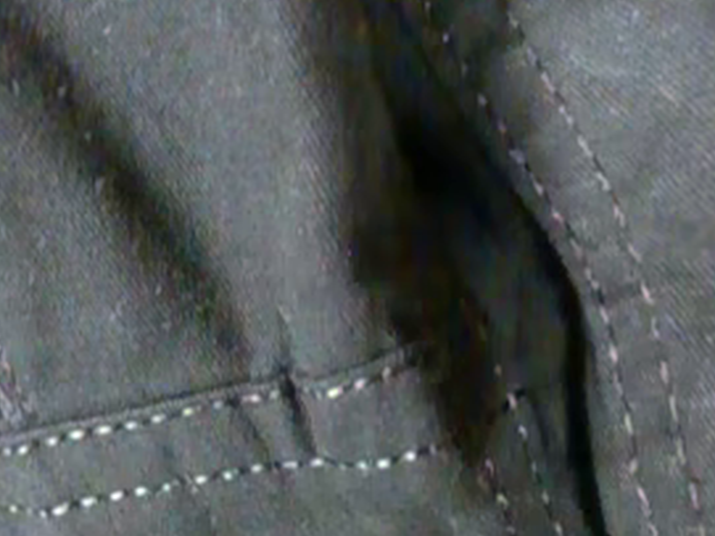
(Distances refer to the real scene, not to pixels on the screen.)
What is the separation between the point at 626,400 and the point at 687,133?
0.028 metres

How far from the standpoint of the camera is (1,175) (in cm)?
11.6

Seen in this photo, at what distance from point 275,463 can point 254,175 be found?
0.034m

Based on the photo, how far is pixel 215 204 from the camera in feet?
0.341

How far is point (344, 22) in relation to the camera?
0.097 m

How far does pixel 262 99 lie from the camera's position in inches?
3.91

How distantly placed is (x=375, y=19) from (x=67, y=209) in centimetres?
4.6

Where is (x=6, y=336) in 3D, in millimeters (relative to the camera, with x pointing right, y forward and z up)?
(-47, 114, -9)

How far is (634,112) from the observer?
0.284 feet

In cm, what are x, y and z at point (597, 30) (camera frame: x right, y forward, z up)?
(2.4, 8.8, 2.4)

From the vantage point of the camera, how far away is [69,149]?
0.114 metres

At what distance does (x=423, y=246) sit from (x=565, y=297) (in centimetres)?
1.6

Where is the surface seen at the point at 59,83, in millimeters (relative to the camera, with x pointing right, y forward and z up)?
(-39, 116, 24)

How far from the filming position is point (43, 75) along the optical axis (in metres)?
0.116

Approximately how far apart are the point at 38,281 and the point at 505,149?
2.43 inches

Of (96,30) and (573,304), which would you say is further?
(96,30)

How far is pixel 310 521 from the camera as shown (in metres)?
0.100

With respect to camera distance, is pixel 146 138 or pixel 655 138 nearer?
pixel 655 138

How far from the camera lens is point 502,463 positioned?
3.72 inches

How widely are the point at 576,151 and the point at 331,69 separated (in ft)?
0.091
